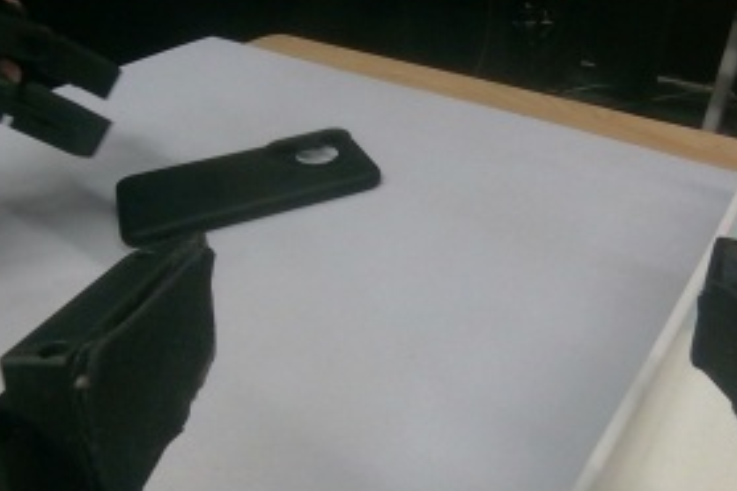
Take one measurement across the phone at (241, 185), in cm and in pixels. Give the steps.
Real size ~ 16.1 cm
Edges: (119, 215), (366, 155)
Apparent size = sqrt((366 - 119)**2 + (215 - 155)**2) = 254 px
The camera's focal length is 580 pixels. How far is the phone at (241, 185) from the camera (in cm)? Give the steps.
Distance from the camera = focal length * real size / apparent size = 580 * 16.1 / 254 = 36.8 cm
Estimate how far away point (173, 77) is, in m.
0.559
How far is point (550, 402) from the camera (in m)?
0.239
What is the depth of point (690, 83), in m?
1.874
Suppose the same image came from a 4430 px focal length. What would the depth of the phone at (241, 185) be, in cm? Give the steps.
Distance from the camera = focal length * real size / apparent size = 4430 * 16.1 / 254 = 280.8 cm
